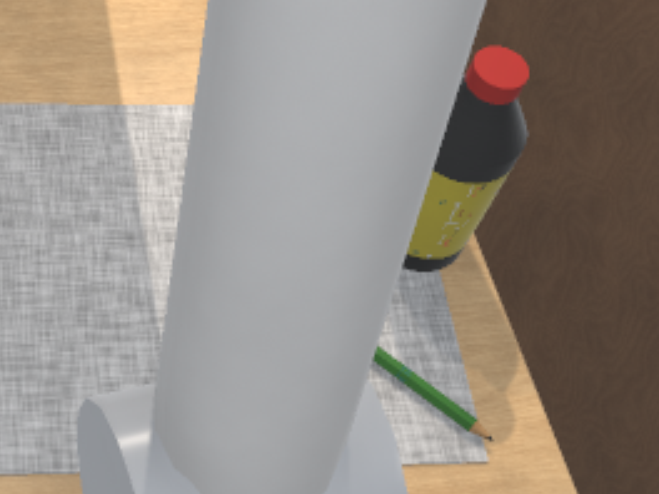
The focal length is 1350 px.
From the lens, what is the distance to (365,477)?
0.54 m

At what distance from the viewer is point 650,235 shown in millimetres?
791

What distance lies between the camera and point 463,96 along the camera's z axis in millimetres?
758

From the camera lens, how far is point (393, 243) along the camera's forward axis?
0.43 metres

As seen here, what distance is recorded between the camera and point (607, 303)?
83.7 centimetres

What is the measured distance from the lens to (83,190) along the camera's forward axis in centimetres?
82.4

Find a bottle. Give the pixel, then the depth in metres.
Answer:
[470, 158], 0.765 metres

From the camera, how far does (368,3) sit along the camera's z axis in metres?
0.35

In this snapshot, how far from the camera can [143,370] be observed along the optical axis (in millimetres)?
764
